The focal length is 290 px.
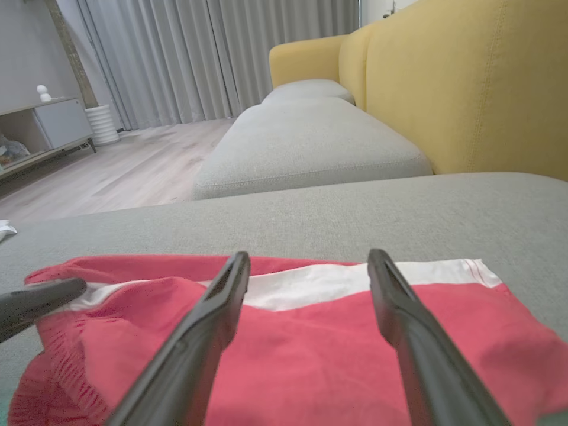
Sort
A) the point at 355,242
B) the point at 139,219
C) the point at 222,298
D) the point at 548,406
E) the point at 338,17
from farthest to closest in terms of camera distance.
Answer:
the point at 338,17 > the point at 139,219 > the point at 355,242 > the point at 548,406 > the point at 222,298

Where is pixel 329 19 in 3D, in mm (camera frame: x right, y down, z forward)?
(498, -2078, 3250)

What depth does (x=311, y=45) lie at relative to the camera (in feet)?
8.61

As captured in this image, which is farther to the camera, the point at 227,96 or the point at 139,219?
the point at 227,96

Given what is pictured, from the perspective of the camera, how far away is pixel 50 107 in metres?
2.46

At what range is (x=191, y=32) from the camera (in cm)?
340.2

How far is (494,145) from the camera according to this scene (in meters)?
0.53

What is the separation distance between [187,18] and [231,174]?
136.90 inches

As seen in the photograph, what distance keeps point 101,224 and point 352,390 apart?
0.41 m

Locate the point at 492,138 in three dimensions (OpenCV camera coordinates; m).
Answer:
(0.393, -0.141, 0.530)

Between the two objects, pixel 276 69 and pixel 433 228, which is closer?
pixel 433 228

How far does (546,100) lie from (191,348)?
0.67 m

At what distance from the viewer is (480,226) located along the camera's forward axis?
28.2 cm

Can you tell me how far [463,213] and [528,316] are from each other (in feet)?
0.59

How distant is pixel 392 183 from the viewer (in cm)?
42.0

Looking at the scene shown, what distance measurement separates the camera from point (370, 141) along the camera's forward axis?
70.7 centimetres

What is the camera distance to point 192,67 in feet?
11.64

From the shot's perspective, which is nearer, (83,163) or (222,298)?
(222,298)

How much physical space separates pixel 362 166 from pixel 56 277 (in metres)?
0.57

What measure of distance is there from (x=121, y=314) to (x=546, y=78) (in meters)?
0.68

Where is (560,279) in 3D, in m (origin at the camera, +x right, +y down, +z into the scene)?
(0.216, 0.051, 0.205)

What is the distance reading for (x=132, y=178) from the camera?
196.3 cm

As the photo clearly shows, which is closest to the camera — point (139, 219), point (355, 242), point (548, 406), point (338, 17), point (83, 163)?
point (548, 406)
